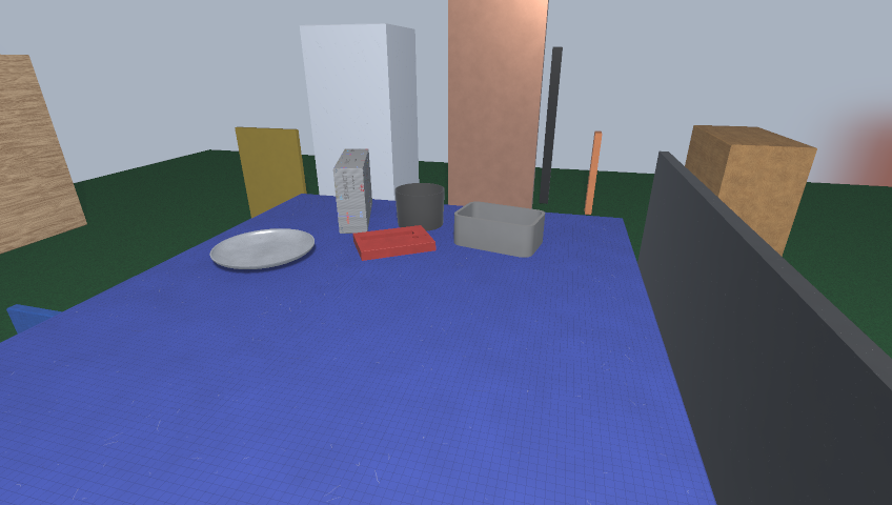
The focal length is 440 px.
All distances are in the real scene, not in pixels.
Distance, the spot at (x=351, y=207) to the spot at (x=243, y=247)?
224 millimetres
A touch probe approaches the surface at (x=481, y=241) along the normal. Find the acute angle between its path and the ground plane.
0°
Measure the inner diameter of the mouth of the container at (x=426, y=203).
105 millimetres
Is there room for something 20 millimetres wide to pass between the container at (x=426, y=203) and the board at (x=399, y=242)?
no
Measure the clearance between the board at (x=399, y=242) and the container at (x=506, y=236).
47 millimetres
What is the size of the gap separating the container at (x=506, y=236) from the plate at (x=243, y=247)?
271 millimetres
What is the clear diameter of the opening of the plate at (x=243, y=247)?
178 millimetres
